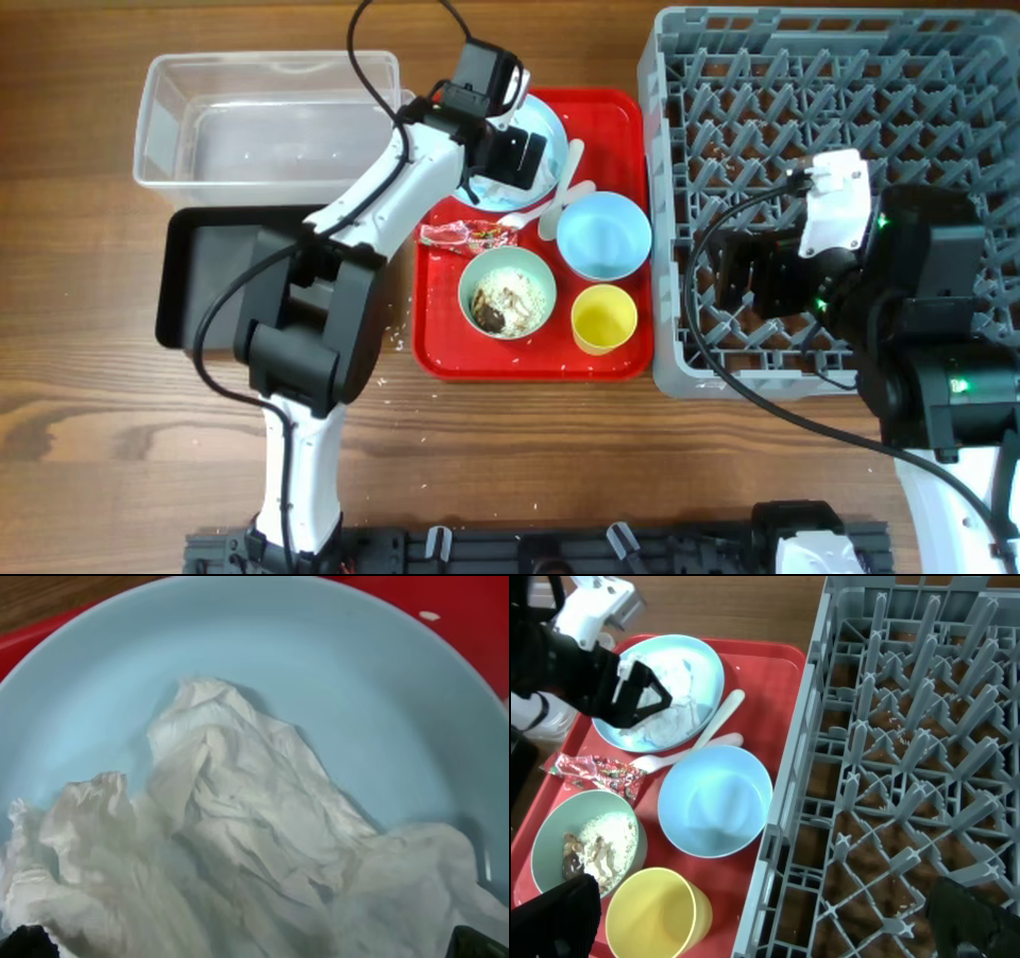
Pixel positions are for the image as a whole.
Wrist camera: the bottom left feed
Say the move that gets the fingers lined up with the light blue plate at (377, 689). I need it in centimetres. 4 to the right; 5 up
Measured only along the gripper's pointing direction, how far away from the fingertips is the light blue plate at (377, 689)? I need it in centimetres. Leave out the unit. 7
